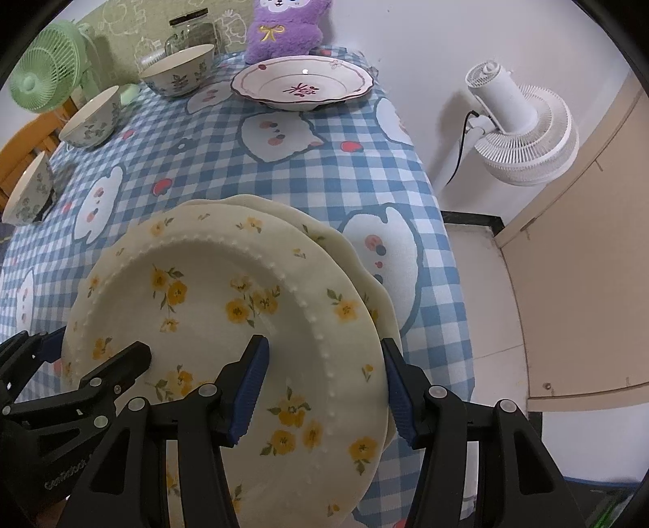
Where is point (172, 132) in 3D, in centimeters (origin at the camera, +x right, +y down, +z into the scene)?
(-18.8, -18.4, 23.2)

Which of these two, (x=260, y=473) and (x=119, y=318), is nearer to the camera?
(x=260, y=473)

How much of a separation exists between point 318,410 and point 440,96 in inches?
27.74

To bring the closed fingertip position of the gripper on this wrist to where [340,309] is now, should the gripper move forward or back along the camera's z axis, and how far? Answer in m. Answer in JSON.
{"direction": "back", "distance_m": 0.023}

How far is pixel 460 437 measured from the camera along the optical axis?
0.171 ft

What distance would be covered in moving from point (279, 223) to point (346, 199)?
0.091 meters

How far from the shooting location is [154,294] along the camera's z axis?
0.421 ft

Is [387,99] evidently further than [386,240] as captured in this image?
Yes

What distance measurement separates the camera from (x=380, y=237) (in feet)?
0.600

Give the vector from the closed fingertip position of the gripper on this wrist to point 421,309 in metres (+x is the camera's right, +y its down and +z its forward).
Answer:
(0.068, -0.015, 0.036)

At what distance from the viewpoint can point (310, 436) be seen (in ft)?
0.297

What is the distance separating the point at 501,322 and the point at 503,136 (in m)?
0.851

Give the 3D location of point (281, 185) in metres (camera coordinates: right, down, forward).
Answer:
(-0.034, -0.078, 0.197)

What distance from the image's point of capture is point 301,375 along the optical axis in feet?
0.345

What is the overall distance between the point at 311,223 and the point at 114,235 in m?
0.197

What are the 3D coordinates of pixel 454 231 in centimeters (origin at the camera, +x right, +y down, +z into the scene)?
(62.4, -22.5, 105.1)

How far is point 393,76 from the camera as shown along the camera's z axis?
1.384ft

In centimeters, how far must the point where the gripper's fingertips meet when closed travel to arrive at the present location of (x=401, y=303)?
6.8

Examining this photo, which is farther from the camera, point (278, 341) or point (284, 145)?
point (284, 145)

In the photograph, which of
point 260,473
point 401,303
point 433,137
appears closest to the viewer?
point 260,473

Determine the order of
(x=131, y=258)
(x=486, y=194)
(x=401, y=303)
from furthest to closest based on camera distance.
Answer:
1. (x=486, y=194)
2. (x=401, y=303)
3. (x=131, y=258)

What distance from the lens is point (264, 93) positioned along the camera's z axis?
0.251 m

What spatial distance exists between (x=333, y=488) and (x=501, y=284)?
4.050ft

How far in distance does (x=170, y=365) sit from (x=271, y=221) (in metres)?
0.101

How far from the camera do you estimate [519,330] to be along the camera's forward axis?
88.7 cm

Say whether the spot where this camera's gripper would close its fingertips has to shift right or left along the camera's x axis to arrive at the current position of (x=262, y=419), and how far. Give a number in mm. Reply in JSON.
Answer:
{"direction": "left", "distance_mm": 30}

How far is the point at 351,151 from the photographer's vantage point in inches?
8.56
